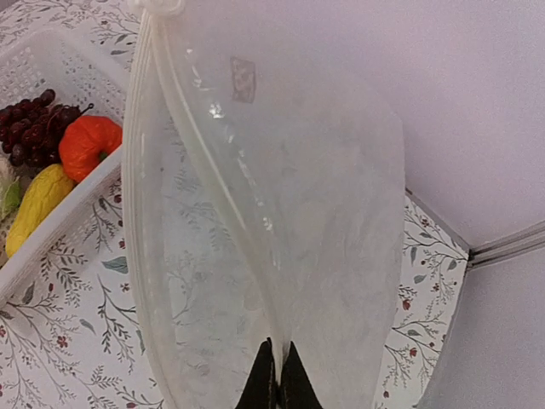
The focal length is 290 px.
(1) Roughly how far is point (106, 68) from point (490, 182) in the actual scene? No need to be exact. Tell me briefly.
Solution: Best guess: 21 in.
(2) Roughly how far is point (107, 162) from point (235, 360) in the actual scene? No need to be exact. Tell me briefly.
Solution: Best guess: 10 in.
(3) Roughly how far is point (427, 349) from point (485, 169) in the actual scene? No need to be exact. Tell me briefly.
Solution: Best guess: 11 in.
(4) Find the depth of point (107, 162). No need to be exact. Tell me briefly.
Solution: 9 in.
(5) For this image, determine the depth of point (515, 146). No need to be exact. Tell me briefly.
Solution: It's about 12 in away.
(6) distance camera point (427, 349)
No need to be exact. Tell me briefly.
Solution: Approximately 14 in.
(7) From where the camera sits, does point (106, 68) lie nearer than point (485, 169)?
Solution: yes
